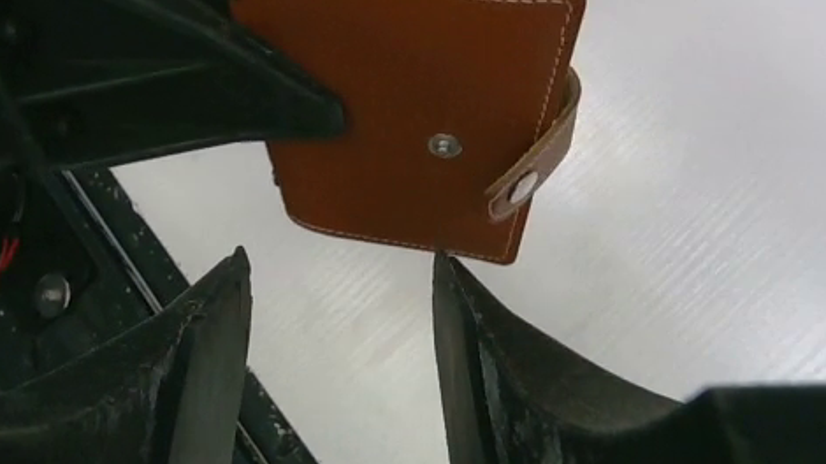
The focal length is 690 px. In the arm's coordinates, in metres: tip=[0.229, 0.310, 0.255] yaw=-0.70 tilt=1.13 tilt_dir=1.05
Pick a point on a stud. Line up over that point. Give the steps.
Stud: at (449, 145)
Going straight down, the gripper lands at: (512, 308)
Error right in the image ≈ 0.019 m (as if seen from straight overhead; perspective puts the point's pixel left of the landing spot)
Error up in the image ≈ 0.034 m
Image right, in the arm's axes = (cos(yaw), sin(yaw)) = (cos(-0.70), sin(-0.70)) = (0.765, -0.644)
Image up, in the arm's axes = (-sin(yaw), cos(yaw)) = (0.644, 0.765)
Move = error right × image right + error up × image up = 0.019 × (0.765, -0.644) + 0.034 × (0.644, 0.765) = (0.036, 0.014) m
New position = tip + move = (0.229, 0.310) + (0.036, 0.014) = (0.265, 0.324) m
Distance to move = √(0.036² + 0.014²) = 0.039 m
Lined up before the move (within 0.02 m)? 0.039 ≥ 0.02, so no
